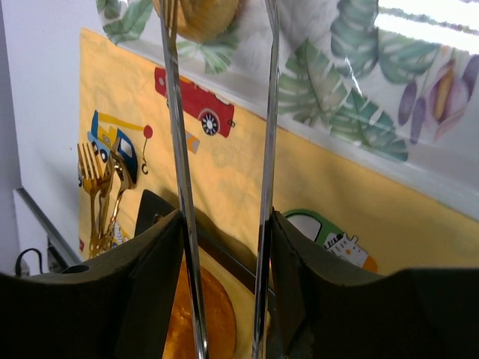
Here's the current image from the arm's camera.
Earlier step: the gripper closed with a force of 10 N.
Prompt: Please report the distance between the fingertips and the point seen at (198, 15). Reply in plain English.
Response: I estimate 13.0 cm.

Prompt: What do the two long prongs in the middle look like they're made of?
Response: Shiny metal

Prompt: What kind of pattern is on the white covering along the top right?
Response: Green leaves and purplish flowers

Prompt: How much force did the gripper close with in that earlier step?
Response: It closed with a force of 10 N.

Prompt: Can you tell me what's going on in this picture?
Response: Two long metal prongs on a dark gripper reach over a table with a yellow vehicle-print covering, a leafy white covering and some gold-coloured cutlery.

